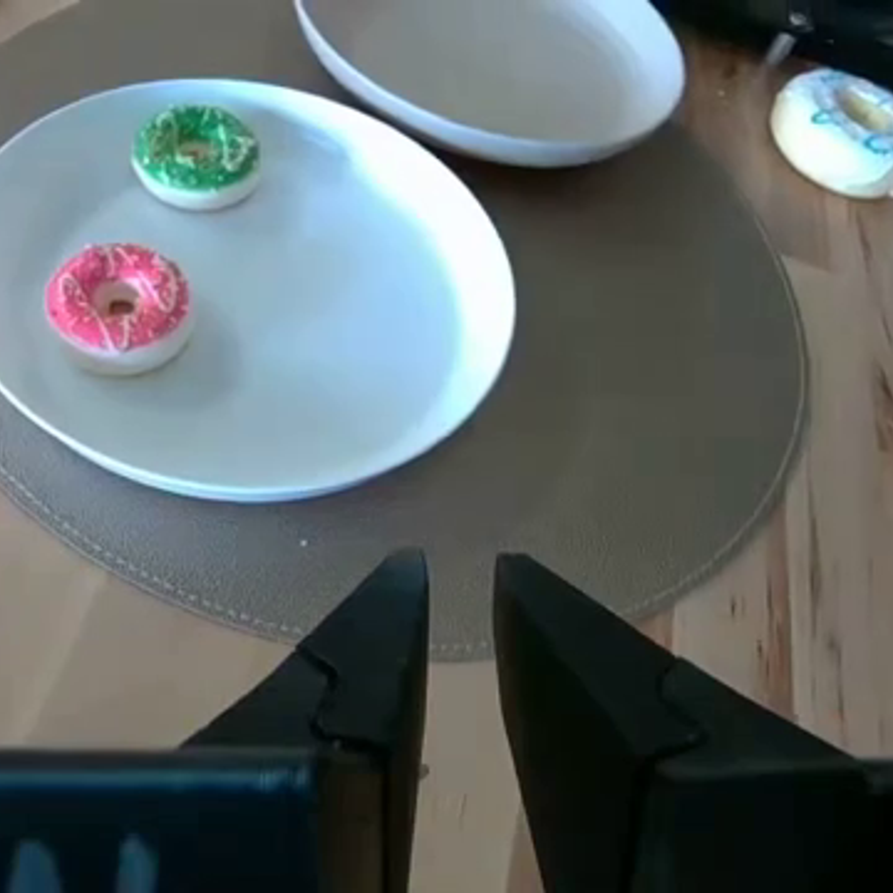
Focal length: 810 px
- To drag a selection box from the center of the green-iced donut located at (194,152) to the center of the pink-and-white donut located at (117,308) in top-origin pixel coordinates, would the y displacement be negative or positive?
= positive
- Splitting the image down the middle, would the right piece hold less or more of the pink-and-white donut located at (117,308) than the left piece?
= less
